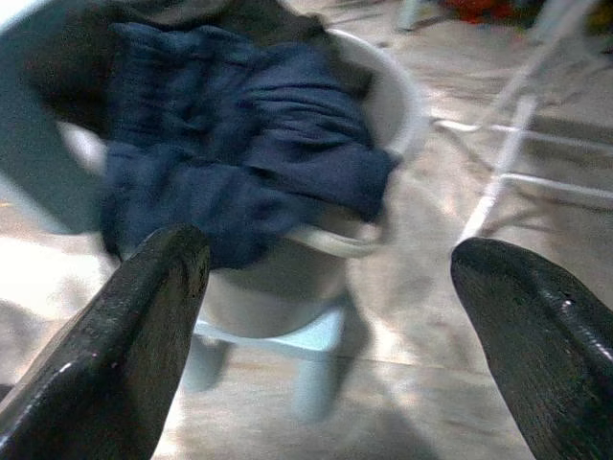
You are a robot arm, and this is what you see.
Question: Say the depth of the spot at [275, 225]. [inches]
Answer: 9.0 inches

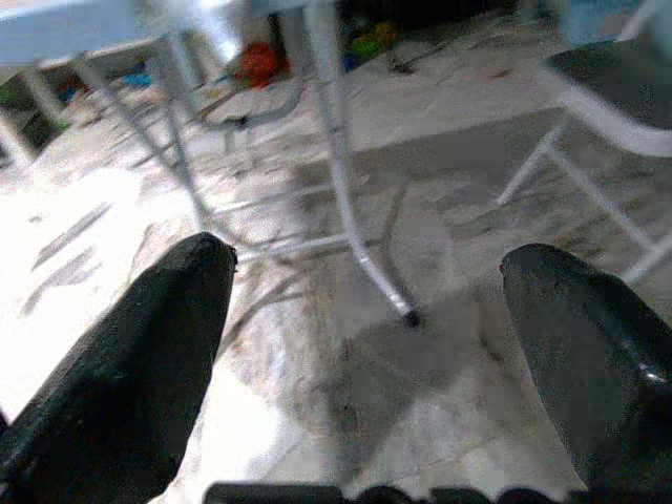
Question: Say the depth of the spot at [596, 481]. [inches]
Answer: 2.7 inches

